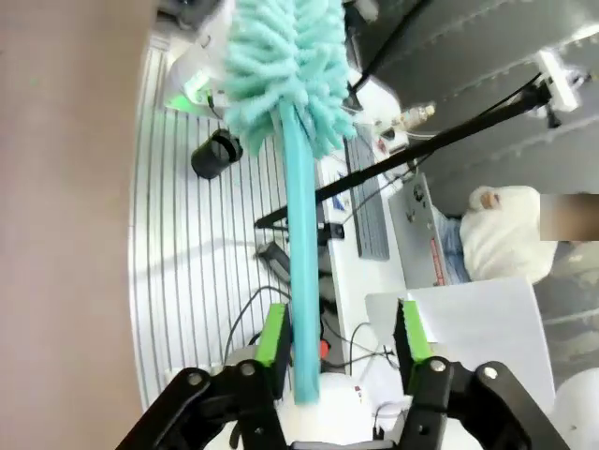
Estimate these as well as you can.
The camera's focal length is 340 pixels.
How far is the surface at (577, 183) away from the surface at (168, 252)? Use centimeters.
235.8 cm
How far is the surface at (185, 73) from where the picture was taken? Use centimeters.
72.7 cm
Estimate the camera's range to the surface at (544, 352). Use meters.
0.505 m
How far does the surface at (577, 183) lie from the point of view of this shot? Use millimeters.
1686 mm
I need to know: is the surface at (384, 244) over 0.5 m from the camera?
Yes
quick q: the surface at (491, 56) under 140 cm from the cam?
No
